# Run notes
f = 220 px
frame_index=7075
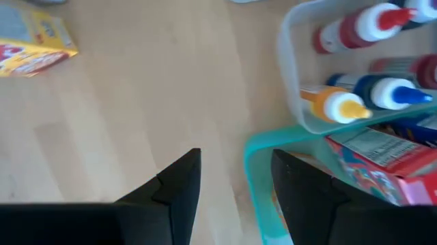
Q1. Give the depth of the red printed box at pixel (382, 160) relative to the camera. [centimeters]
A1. The camera sees the red printed box at pixel (382, 160) at a depth of 19.6cm.

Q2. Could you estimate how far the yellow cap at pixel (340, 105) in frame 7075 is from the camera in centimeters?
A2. Looking through the camera, the yellow cap at pixel (340, 105) in frame 7075 is about 19.0cm away.

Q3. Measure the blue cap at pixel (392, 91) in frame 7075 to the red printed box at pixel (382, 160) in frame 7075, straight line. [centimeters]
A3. From the blue cap at pixel (392, 91) in frame 7075 to the red printed box at pixel (382, 160) in frame 7075 it is 6.1cm.

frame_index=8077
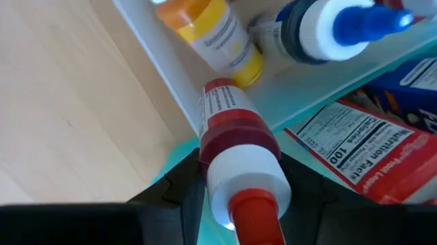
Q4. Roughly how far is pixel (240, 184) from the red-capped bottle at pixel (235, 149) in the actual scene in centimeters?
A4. The Euclidean distance from pixel (240, 184) to the red-capped bottle at pixel (235, 149) measures 1.3cm.

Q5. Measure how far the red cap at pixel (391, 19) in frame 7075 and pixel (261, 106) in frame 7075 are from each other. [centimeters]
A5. The segment joining the red cap at pixel (391, 19) in frame 7075 and pixel (261, 106) in frame 7075 has a length of 15.2cm.

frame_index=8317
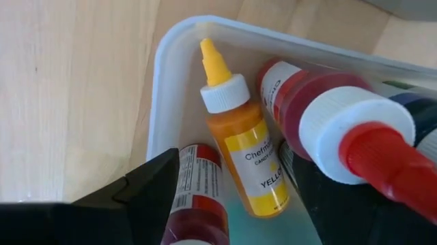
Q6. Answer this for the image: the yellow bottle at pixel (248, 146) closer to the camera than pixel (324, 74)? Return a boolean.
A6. False

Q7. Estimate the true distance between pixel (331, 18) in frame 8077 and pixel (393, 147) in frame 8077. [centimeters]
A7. Taking depth into account, pixel (331, 18) in frame 8077 and pixel (393, 147) in frame 8077 are 6.4cm apart.

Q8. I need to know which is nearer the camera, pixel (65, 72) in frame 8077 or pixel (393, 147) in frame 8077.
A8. For pixel (65, 72) in frame 8077 versus pixel (393, 147) in frame 8077, closer to the camera is pixel (393, 147) in frame 8077.

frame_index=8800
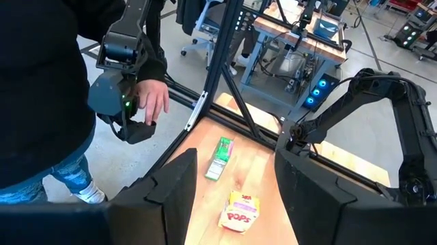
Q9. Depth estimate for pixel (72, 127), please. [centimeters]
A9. Pixel (72, 127) is at a depth of 55.9cm.

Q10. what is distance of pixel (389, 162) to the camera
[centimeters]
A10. Pixel (389, 162) sits 227.6cm from the camera.

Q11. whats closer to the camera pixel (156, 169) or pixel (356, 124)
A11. The nearer to the camera, of pixel (156, 169) and pixel (356, 124), is pixel (156, 169).

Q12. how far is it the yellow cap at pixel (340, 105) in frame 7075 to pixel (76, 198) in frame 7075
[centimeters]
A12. The distance separating the yellow cap at pixel (340, 105) in frame 7075 and pixel (76, 198) in frame 7075 is roughly 35.0cm.

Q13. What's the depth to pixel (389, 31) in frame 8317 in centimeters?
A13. Pixel (389, 31) in frame 8317 appears at a camera distance of 13.8cm.

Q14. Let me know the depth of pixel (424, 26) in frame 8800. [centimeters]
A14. The range from the camera to pixel (424, 26) in frame 8800 is 502.5cm.

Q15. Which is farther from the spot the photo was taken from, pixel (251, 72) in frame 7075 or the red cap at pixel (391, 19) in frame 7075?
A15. Of pixel (251, 72) in frame 7075 and the red cap at pixel (391, 19) in frame 7075, the one sitting further away is pixel (251, 72) in frame 7075.

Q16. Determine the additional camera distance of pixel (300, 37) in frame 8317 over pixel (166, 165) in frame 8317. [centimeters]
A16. Pixel (300, 37) in frame 8317 is farther from the camera than pixel (166, 165) in frame 8317 by 5.3cm.

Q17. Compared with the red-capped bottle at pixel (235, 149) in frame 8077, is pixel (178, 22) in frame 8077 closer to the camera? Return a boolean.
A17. False

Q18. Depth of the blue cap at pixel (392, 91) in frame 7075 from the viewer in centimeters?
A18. Along the camera's viewing axis, the blue cap at pixel (392, 91) in frame 7075 is 18.8cm out.

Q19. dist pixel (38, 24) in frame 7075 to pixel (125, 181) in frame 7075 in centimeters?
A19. A straight line from pixel (38, 24) in frame 7075 to pixel (125, 181) in frame 7075 would be 20.5cm long.

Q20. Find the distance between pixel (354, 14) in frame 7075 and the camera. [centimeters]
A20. The distance between the lens and pixel (354, 14) in frame 7075 is 19.4cm.

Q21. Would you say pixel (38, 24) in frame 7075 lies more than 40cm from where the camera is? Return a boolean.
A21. False

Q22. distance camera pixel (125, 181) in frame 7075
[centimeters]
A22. The camera's distance to pixel (125, 181) in frame 7075 comes out to 30.6cm.

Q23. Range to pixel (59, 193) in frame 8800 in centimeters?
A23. The scene depth at pixel (59, 193) in frame 8800 is 131.6cm.

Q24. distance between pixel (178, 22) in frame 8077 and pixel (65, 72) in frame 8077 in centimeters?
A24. The 3D distance between pixel (178, 22) in frame 8077 and pixel (65, 72) in frame 8077 comes to 11.1cm.

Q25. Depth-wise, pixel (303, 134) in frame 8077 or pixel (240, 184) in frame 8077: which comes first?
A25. Looking at pixel (303, 134) in frame 8077 and pixel (240, 184) in frame 8077, the camera sits closer to pixel (240, 184) in frame 8077.

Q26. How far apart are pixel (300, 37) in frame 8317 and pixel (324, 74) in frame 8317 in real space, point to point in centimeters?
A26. The distance from pixel (300, 37) in frame 8317 to pixel (324, 74) in frame 8317 is 6.9cm.

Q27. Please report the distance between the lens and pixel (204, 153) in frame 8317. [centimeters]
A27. Along the camera's viewing axis, pixel (204, 153) in frame 8317 is 14.9cm out.

